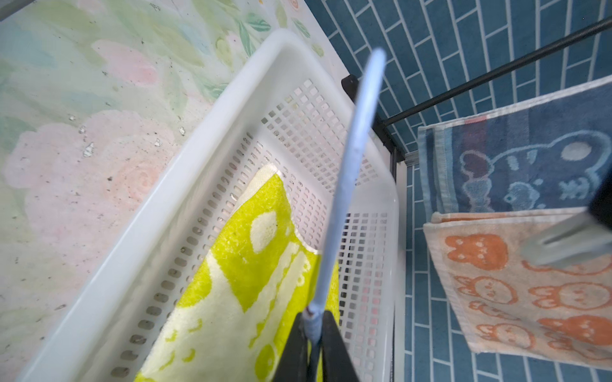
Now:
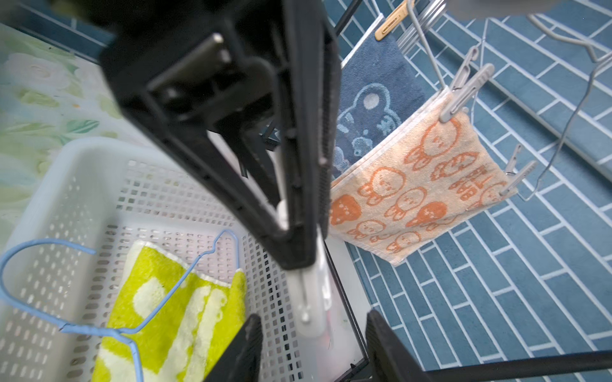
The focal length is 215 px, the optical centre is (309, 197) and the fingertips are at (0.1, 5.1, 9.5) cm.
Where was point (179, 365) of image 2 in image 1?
[261, 315]
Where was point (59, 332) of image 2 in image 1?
[188, 215]
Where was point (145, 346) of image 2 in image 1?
[244, 277]
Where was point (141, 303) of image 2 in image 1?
[256, 231]
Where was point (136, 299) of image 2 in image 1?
[254, 225]
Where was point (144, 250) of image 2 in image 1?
[275, 177]
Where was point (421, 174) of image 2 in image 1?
out of view
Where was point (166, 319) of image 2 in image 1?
[266, 260]
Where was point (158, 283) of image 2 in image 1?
[275, 220]
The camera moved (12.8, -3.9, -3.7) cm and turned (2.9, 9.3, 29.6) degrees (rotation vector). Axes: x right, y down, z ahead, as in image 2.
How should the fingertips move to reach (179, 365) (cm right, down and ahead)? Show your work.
In image 1: (261, 315)
Lens distortion: small
With the camera's turn undone = (261, 315) rotated by (-2.9, -9.3, -29.6) degrees = (295, 351)
Disparity in x = 295 - 179 = 116 px
Pixels from centre = 295 - 309 = -14 px
Depth = (focal length * move right - pixels from centre * move ahead) / disparity = (215 * 12.8 - (-14) * (-3.7)) / 116 = (2752 - 51.8) / 116 = 2700.2 / 116 = 23.3 cm
Right of the camera: about -14.1 cm
Down from the camera: about 17.0 cm
Offset = (right, down, depth) - fingertips = (-14.1, 17.0, 23.3) - (0.1, 5.1, 9.5) = (-14.2, 11.9, 13.8) cm
Between the fingers? no
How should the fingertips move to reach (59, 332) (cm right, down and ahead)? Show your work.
In image 1: (188, 215)
Lens distortion: small
With the camera's turn undone = (188, 215) rotated by (-2.9, -9.3, -29.6) degrees = (168, 302)
Disparity in x = 168 - 59 = 109 px
Pixels from centre = 168 - 309 = -141 px
Depth = (focal length * move right - pixels from centre * move ahead) / disparity = (215 * 12.8 - (-141) * (-3.7)) / 109 = (2752 - 521.7) / 109 = 2230.3 / 109 = 20.5 cm
Right of the camera: about -24.0 cm
Down from the camera: about 12.0 cm
Offset = (right, down, depth) - fingertips = (-24.0, 12.0, 20.5) - (0.1, 5.1, 9.5) = (-24.1, 6.9, 11.0) cm
Between the fingers? no
